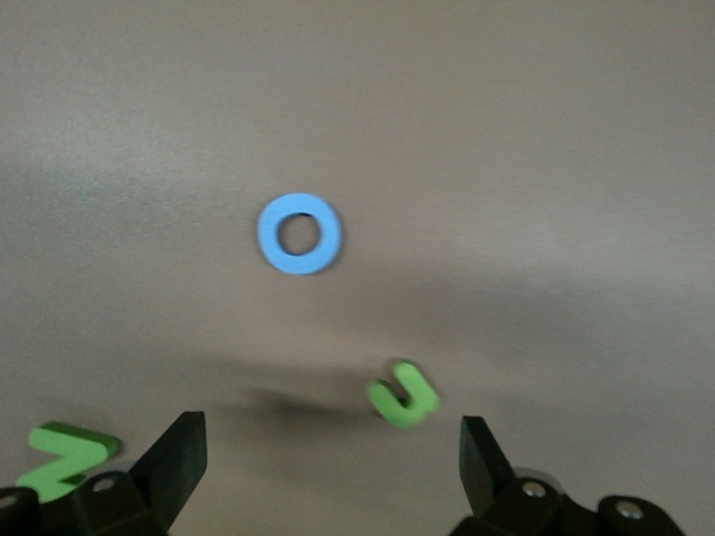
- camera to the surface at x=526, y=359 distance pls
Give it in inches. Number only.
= 8
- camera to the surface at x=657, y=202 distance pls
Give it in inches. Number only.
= 7
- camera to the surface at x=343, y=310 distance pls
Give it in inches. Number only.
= 7
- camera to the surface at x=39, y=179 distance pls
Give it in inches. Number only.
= 7
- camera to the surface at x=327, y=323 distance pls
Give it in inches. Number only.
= 7
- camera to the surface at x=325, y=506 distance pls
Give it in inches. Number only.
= 8
